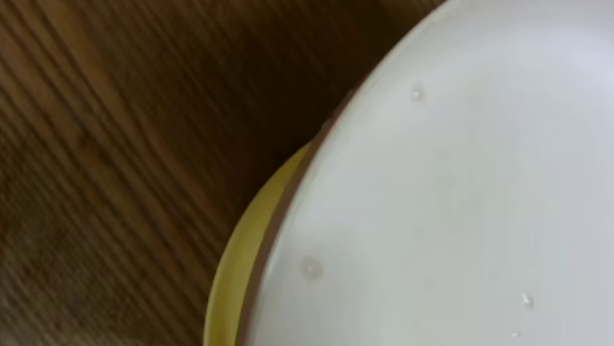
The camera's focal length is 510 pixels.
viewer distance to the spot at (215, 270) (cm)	19.9
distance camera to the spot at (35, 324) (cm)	17.4
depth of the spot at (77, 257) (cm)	18.0
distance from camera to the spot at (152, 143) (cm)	19.1
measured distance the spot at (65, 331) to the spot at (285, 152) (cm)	11.1
